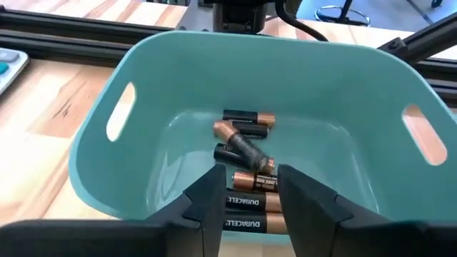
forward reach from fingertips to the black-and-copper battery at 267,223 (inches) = 1.0
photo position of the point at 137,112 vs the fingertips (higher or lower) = higher
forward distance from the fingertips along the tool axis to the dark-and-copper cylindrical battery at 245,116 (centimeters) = 11.3
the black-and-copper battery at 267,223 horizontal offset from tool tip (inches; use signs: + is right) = 0.6
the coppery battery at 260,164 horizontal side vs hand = right
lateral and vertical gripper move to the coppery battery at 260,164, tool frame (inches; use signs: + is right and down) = 0.5, 1.1
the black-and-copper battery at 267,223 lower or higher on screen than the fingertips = lower
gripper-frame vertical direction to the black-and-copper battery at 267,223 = down
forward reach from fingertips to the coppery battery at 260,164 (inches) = 2.4
